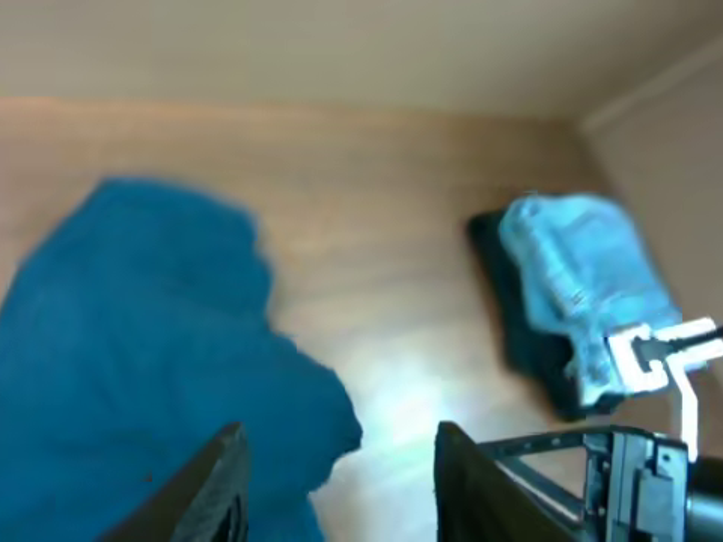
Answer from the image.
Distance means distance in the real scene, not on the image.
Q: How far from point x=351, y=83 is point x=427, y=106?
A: The segment joining point x=427, y=106 and point x=351, y=83 has a length of 145 mm.
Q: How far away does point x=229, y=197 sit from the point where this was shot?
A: From the look of it, point x=229, y=197 is 468 mm from the camera.
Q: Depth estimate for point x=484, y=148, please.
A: Relative to the camera, point x=484, y=148 sits at a depth of 715 mm.
